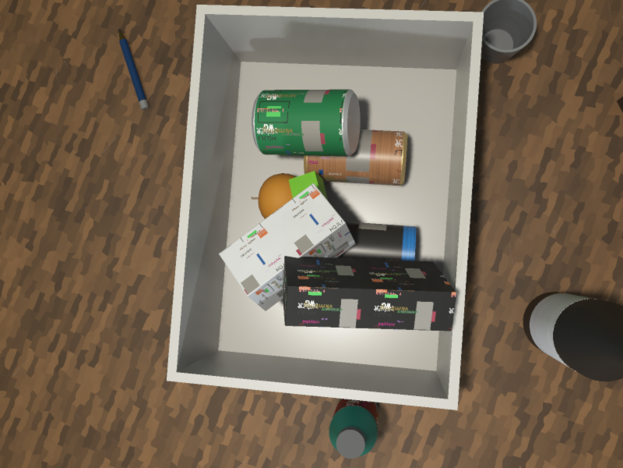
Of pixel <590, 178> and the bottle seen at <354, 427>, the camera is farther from pixel <590, 178>.
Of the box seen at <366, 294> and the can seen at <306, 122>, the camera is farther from the can.
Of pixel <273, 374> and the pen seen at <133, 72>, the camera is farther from the pen seen at <133, 72>.
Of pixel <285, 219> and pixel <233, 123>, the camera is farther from pixel <233, 123>.
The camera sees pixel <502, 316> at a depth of 0.807 m.
